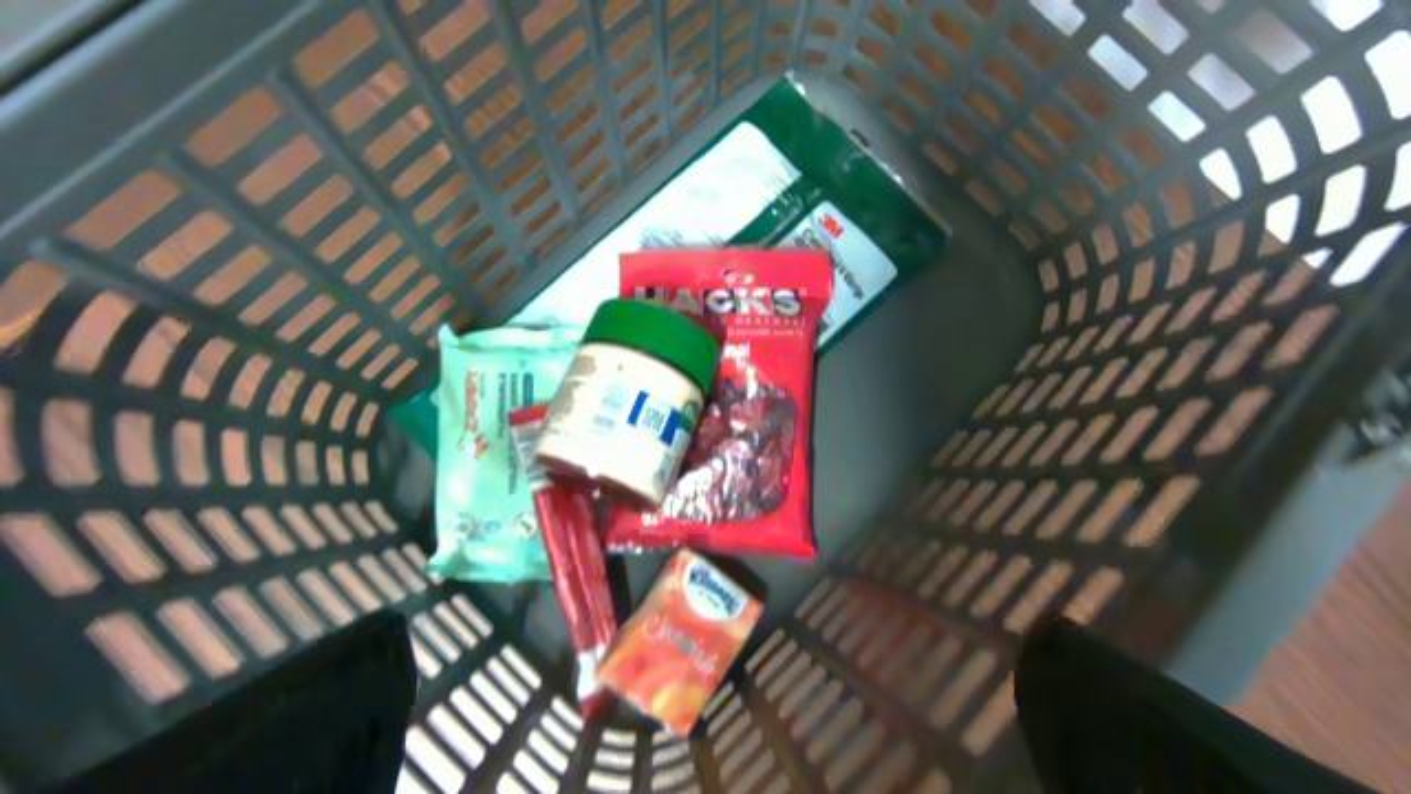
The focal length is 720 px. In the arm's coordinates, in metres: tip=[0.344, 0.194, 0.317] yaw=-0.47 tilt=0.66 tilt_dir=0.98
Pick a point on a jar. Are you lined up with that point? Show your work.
Jar: pixel (625, 395)
Going straight down, the gripper lands at: (659, 571)
Error right in the picture ≈ -0.019 m
Error up in the picture ≈ 0.077 m
Picture right, in the arm's axes = (cos(yaw), sin(yaw)) = (cos(-0.47), sin(-0.47)) = (0.892, -0.453)
Picture up, in the arm's axes = (-sin(yaw), cos(yaw)) = (0.453, 0.892)
Move = error right × picture right + error up × picture up = -0.019 × (0.892, -0.453) + 0.077 × (0.453, 0.892) = (0.018, 0.077) m
Goal = tip + move = (0.344, 0.194) + (0.018, 0.077) = (0.362, 0.271) m
Length of the move = √(0.018² + 0.077²) = 0.079 m
Lined up (within 0.02 m)? 0.079 ≥ 0.02, so no
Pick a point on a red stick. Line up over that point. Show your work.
Red stick: pixel (569, 561)
Going straight down, the gripper lands at: (659, 571)
Error right in the picture ≈ -0.045 m
Error up in the picture ≈ 0.004 m
Picture right, in the arm's axes = (cos(yaw), sin(yaw)) = (cos(-0.47), sin(-0.47)) = (0.892, -0.453)
Picture up, in the arm's axes = (-sin(yaw), cos(yaw)) = (0.453, 0.892)
Move = error right × picture right + error up × picture up = -0.045 × (0.892, -0.453) + 0.004 × (0.453, 0.892) = (-0.038, 0.024) m
Goal = tip + move = (0.344, 0.194) + (-0.038, 0.024) = (0.306, 0.218) m
Length of the move = √((-0.038)² + 0.024²) = 0.045 m
Lined up to begin with (within 0.02 m)? 0.045 ≥ 0.02, so no
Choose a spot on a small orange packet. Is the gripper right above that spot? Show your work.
Small orange packet: pixel (677, 640)
Going straight down, the gripper lands at: (659, 571)
Error right in the picture ≈ 0.009 m
Error up in the picture ≈ -0.033 m
Picture right, in the arm's axes = (cos(yaw), sin(yaw)) = (cos(-0.47), sin(-0.47)) = (0.892, -0.453)
Picture up, in the arm's axes = (-sin(yaw), cos(yaw)) = (0.453, 0.892)
Move = error right × picture right + error up × picture up = 0.009 × (0.892, -0.453) + (-0.033) × (0.453, 0.892) = (-0.007, -0.034) m
Goal = tip + move = (0.344, 0.194) + (-0.007, -0.034) = (0.337, 0.160) m
Length of the move = √((-0.007)² + (-0.034)²) = 0.035 m
Lined up (within 0.02 m)? 0.035 ≥ 0.02, so no
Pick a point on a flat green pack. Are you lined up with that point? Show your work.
Flat green pack: pixel (770, 199)
Going straight down, the gripper lands at: (659, 571)
Error right in the picture ≈ 0.060 m
Error up in the picture ≈ 0.210 m
Picture right, in the arm's axes = (cos(yaw), sin(yaw)) = (cos(-0.47), sin(-0.47)) = (0.892, -0.453)
Picture up, in the arm's axes = (-sin(yaw), cos(yaw)) = (0.453, 0.892)
Move = error right × picture right + error up × picture up = 0.060 × (0.892, -0.453) + 0.210 × (0.453, 0.892) = (0.149, 0.160) m
Goal = tip + move = (0.344, 0.194) + (0.149, 0.160) = (0.493, 0.354) m
Length of the move = √(0.149² + 0.160²) = 0.219 m
Lined up (within 0.02 m)? 0.219 ≥ 0.02, so no
